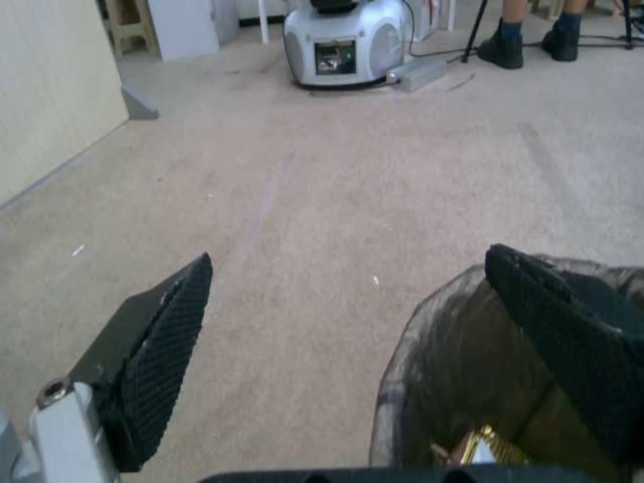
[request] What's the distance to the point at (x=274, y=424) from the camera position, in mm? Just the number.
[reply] 414
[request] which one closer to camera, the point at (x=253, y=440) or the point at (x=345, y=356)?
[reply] point at (x=253, y=440)
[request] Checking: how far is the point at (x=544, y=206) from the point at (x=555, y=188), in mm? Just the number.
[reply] 67
